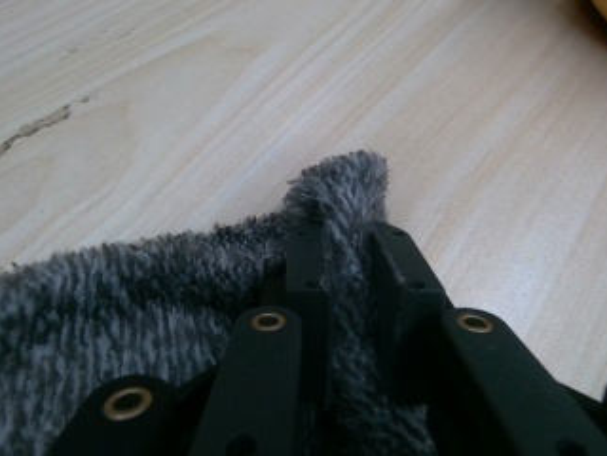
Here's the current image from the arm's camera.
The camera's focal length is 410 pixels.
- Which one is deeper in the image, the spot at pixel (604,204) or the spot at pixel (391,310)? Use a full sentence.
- Between the spot at pixel (391,310) and the spot at pixel (604,204), the greater distance from the camera belongs to the spot at pixel (604,204).
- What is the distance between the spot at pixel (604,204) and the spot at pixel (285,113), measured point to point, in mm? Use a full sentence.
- Measured in 3D, the distance from the spot at pixel (604,204) to the spot at pixel (285,113) is 116 millimetres.
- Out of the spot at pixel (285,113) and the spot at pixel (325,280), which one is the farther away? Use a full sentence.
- Comparing the spot at pixel (285,113) with the spot at pixel (325,280), the object at greater depth is the spot at pixel (285,113).
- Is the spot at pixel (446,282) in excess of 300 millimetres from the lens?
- No
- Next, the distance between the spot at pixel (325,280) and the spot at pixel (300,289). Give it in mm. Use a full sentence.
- distance from the spot at pixel (325,280) to the spot at pixel (300,289) is roughly 7 millimetres
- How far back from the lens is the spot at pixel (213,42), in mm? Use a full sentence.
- Along the camera's viewing axis, the spot at pixel (213,42) is 161 millimetres out.
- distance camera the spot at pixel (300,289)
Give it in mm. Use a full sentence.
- From the lens, the spot at pixel (300,289) is about 73 millimetres away.
